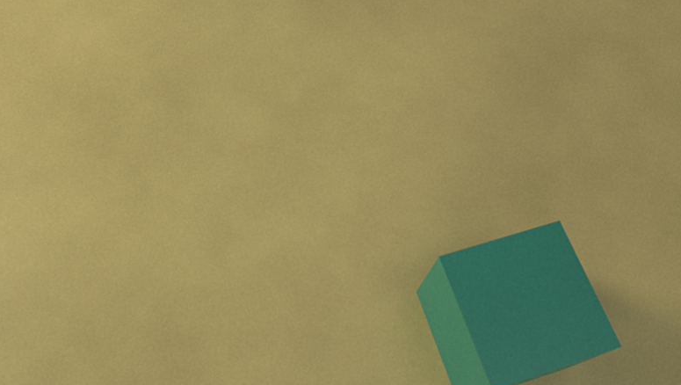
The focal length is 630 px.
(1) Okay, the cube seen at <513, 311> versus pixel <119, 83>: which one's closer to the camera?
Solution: the cube seen at <513, 311>
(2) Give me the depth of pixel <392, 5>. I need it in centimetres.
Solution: around 27.2 cm
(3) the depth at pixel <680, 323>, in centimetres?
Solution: around 22.1 cm
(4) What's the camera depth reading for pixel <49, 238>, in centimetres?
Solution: around 22.0 cm
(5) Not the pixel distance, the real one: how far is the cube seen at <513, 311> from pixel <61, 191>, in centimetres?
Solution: around 16.3 cm
